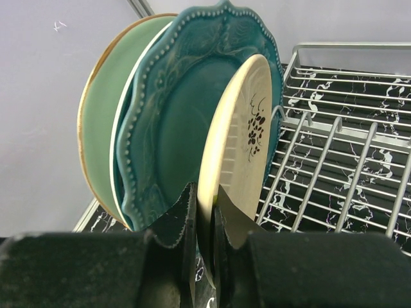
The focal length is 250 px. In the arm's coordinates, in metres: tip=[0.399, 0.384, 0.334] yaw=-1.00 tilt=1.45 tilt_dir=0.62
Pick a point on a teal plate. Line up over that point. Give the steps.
Teal plate: at (180, 115)
Where the gripper would land: (289, 268)
Offset right in the image ≈ -0.012 m
Offset up in the image ≈ 0.052 m
Image right, in the arm's axes = (cos(yaw), sin(yaw)) = (cos(-1.00), sin(-1.00)) = (0.540, -0.841)
Image up, in the arm's axes = (-sin(yaw), cos(yaw)) = (0.841, 0.540)
Move = offset right * image right + offset up * image up = -0.012 * (0.540, -0.841) + 0.052 * (0.841, 0.540) = (0.037, 0.038) m
Target = tip + move = (0.399, 0.384) + (0.037, 0.038) = (0.436, 0.422) m
Distance to move = sqrt(0.037^2 + 0.038^2) = 0.053 m
Lined up already (within 0.02 m)? 0.053 >= 0.02, so no
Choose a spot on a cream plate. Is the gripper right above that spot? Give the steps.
Cream plate: at (241, 140)
Where the gripper would land: (289, 268)
Offset right in the image ≈ 0.017 m (as if seen from straight overhead; perspective puts the point's pixel left of the landing spot)
Offset up in the image ≈ 0.054 m
Image right, in the arm's axes = (cos(yaw), sin(yaw)) = (cos(-1.00), sin(-1.00)) = (0.540, -0.841)
Image up, in the arm's axes = (-sin(yaw), cos(yaw)) = (0.841, 0.540)
Move = offset right * image right + offset up * image up = 0.017 * (0.540, -0.841) + 0.054 * (0.841, 0.540) = (0.055, 0.015) m
Target = tip + move = (0.399, 0.384) + (0.055, 0.015) = (0.454, 0.399) m
Distance to move = sqrt(0.055^2 + 0.015^2) = 0.057 m
Lined up (within 0.02 m)? 0.057 >= 0.02, so no
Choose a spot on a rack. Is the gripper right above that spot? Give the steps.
Rack: at (340, 173)
Where the gripper would land: (289, 268)
Offset right in the image ≈ 0.114 m
Offset up in the image ≈ 0.142 m
Image right, in the arm's axes = (cos(yaw), sin(yaw)) = (cos(-1.00), sin(-1.00)) = (0.540, -0.841)
Image up, in the arm's axes = (-sin(yaw), cos(yaw)) = (0.841, 0.540)
Move = offset right * image right + offset up * image up = 0.114 * (0.540, -0.841) + 0.142 * (0.841, 0.540) = (0.181, -0.019) m
Target = tip + move = (0.399, 0.384) + (0.181, -0.019) = (0.580, 0.365) m
Distance to move = sqrt(0.181^2 + (-0.019)^2) = 0.182 m
Lined up (within 0.02 m)? 0.182 >= 0.02, so no
